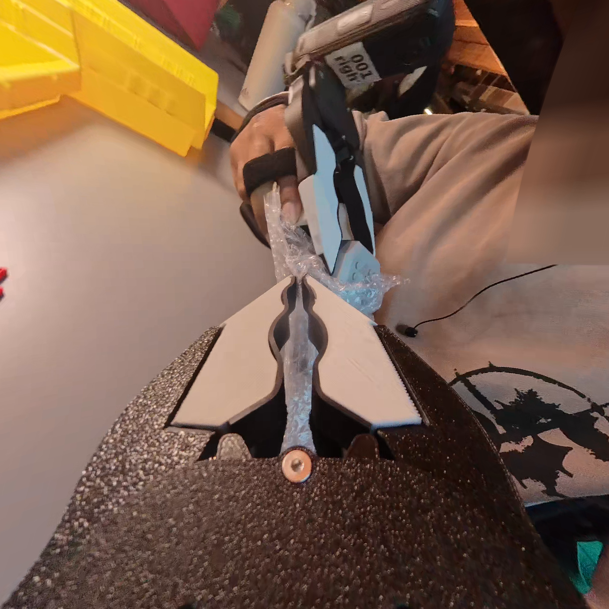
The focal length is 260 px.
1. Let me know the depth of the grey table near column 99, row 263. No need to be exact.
I'd say 22 centimetres.
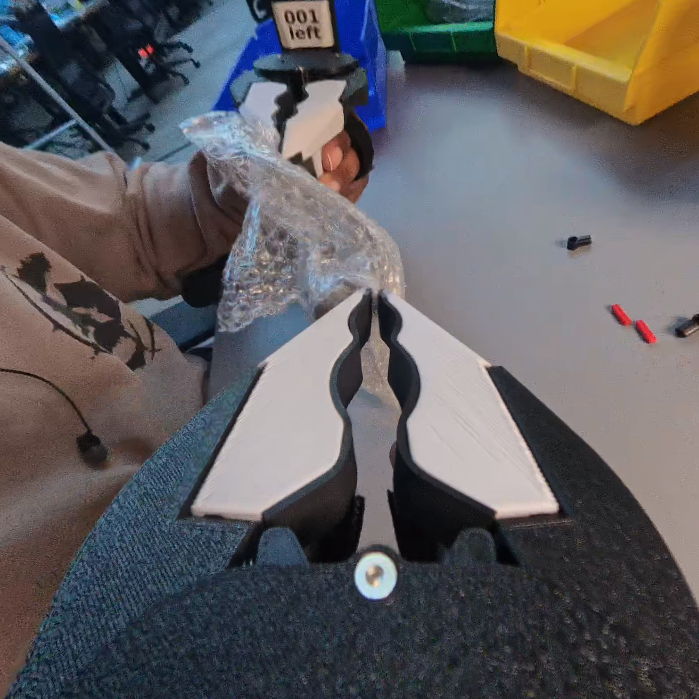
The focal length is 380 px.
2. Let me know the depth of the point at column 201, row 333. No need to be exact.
I'd say 53 centimetres.
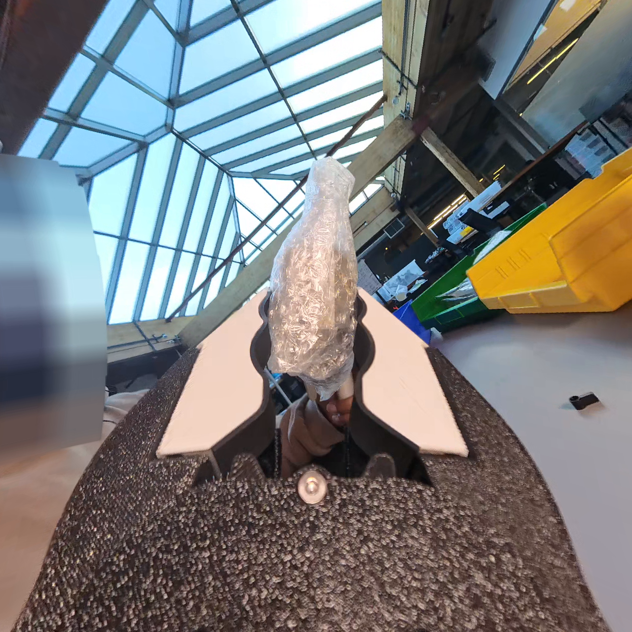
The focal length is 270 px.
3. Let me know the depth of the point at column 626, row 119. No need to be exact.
I'd say 370 centimetres.
